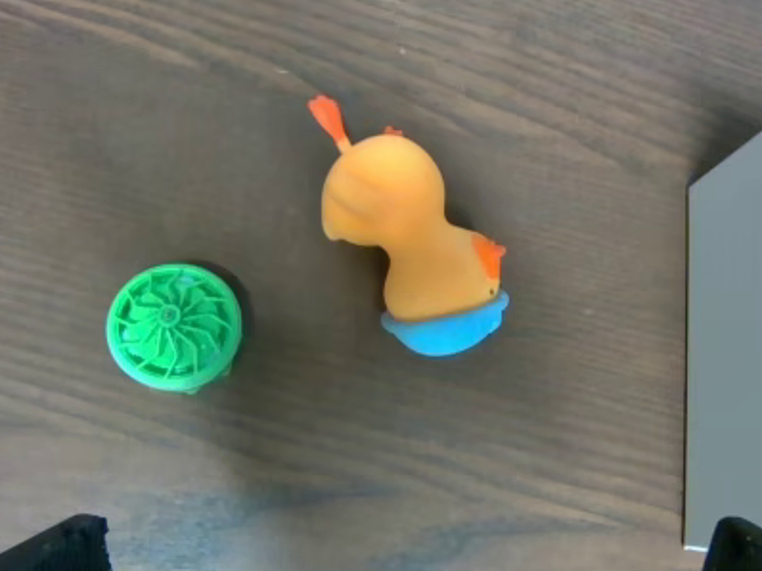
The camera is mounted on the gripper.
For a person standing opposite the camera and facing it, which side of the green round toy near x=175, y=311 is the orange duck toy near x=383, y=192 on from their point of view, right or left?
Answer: left
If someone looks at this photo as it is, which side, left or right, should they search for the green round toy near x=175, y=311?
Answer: left
